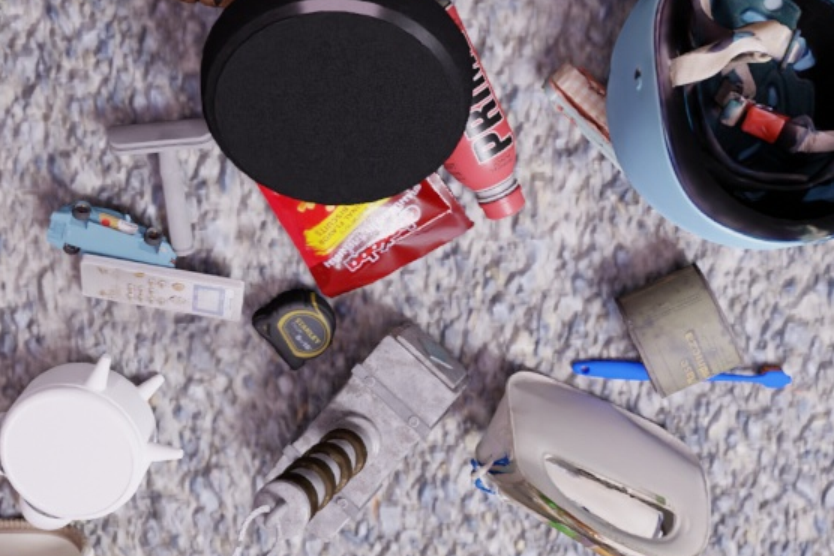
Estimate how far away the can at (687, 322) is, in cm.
111.3
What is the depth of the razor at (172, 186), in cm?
112.8
